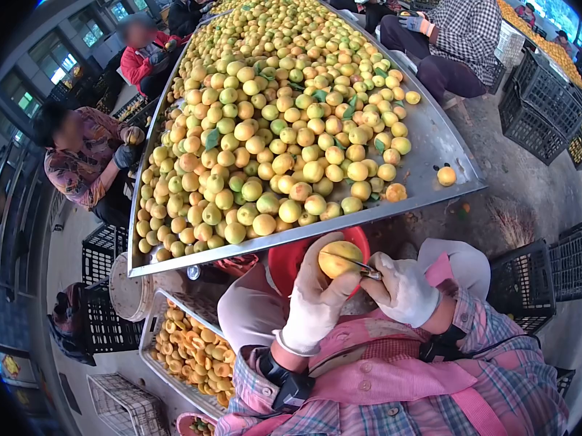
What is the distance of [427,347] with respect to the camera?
9.48 inches

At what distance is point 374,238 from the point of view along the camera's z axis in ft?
2.845

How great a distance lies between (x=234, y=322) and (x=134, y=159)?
2.410 feet

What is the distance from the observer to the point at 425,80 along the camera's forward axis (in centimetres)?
60.8

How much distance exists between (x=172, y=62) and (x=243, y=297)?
6.202 feet

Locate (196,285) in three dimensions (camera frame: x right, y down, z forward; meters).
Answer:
(-0.450, 0.314, 0.954)

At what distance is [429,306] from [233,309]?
1.180ft

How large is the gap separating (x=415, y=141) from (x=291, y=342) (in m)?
0.582

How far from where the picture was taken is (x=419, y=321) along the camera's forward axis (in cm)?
23.5

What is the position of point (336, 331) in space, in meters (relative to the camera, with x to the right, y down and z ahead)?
(0.097, 0.247, 0.431)

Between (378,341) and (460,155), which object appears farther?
(460,155)

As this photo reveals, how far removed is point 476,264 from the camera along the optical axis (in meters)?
0.334

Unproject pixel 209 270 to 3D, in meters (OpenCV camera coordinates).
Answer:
(-0.305, 0.195, 0.781)

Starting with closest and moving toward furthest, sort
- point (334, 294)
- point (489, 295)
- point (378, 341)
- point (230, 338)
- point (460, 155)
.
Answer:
point (334, 294) < point (378, 341) < point (230, 338) < point (460, 155) < point (489, 295)

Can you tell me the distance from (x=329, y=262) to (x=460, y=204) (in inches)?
35.96

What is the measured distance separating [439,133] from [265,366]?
71.5 centimetres

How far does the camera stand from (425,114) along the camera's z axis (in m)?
0.554

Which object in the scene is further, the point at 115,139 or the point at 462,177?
the point at 115,139

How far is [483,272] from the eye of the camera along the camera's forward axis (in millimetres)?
324

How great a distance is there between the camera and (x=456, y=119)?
3.194 feet

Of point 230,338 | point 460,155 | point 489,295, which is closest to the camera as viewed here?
point 230,338

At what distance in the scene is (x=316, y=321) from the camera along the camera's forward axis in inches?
9.17

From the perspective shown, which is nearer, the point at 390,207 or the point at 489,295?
the point at 390,207
